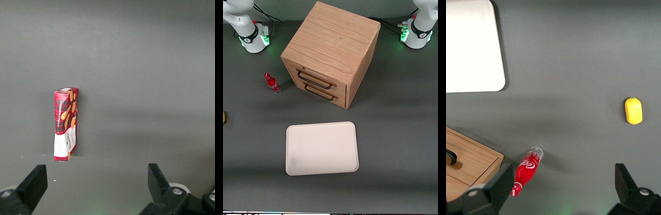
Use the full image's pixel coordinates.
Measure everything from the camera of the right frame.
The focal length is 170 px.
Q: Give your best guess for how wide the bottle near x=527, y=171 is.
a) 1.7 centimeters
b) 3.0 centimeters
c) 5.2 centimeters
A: c
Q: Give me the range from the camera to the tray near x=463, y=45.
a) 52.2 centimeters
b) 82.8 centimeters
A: a
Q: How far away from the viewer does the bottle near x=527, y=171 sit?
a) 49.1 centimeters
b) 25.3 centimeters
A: a
